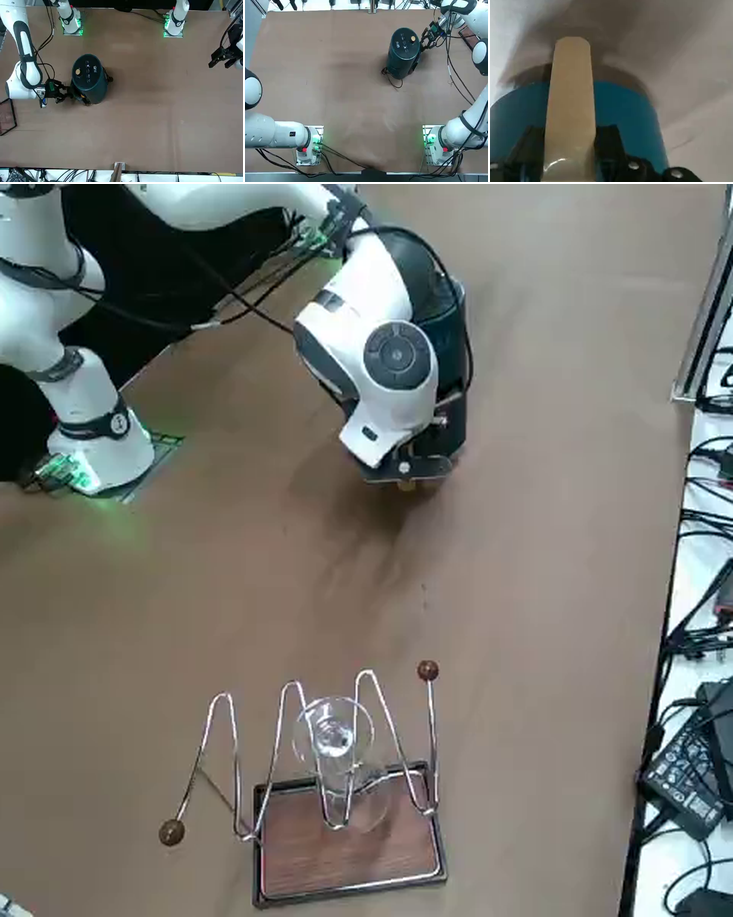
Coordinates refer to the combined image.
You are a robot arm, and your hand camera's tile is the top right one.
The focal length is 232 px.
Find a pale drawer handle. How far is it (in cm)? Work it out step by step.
Pixel: (571, 108)
Edge pixels: (547, 110), (594, 111)
Size in pixels = sqrt((594 - 547)^2 + (111 - 110)^2) = 47 px
Real size: about 2.8 cm
Depth = focal length * real size / size in pixels = 232 * 2.8 / 47 = 13.8 cm
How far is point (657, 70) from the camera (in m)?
0.266
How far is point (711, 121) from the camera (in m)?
0.350
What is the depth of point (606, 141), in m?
0.121
